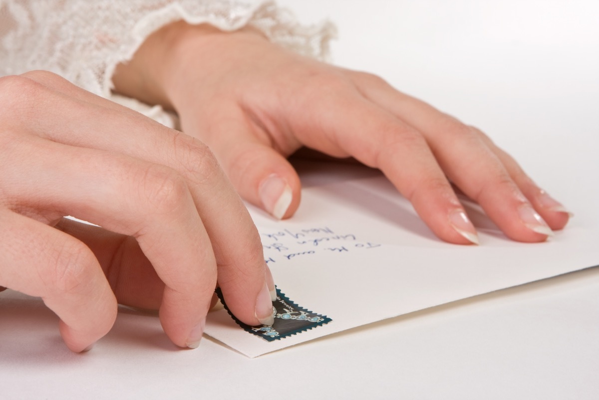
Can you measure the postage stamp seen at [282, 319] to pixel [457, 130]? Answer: 15.0 cm.
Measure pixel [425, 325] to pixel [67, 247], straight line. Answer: 12.0 cm.
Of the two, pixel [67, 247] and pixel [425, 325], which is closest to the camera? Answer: Pixel [67, 247].
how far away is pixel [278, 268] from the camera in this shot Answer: 38.3 cm.
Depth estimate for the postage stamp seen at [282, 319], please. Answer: 34.2 cm.
